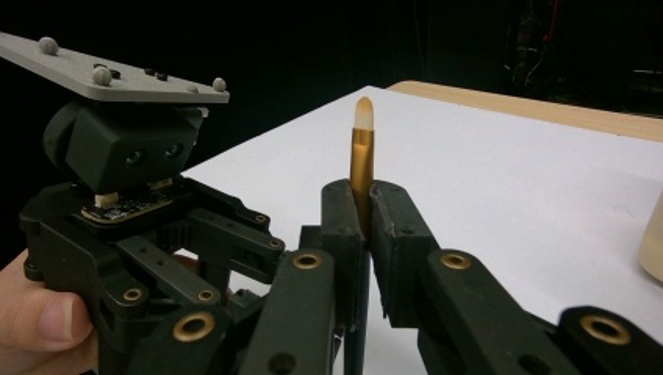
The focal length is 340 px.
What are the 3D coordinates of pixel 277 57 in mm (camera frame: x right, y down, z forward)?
(-211, -516, 1345)

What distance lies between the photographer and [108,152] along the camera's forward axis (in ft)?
0.44

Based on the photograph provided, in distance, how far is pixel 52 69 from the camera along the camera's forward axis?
0.12m

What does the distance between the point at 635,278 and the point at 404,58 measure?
144.8cm

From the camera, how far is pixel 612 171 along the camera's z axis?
0.33 metres

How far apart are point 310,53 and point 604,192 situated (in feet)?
4.36

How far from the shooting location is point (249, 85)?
4.228ft

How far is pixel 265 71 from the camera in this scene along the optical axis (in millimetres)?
1320

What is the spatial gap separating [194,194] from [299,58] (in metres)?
1.36

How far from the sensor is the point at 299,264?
70 millimetres

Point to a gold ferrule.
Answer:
(360, 157)

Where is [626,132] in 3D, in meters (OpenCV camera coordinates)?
(0.354, -0.066, 0.404)

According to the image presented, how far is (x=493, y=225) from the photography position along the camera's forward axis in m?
0.30

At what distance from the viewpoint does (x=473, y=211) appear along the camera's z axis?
0.32 meters

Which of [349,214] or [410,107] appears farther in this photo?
[410,107]

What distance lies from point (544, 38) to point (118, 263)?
2170 millimetres

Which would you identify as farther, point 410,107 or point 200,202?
point 410,107

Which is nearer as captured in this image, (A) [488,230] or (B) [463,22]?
(A) [488,230]
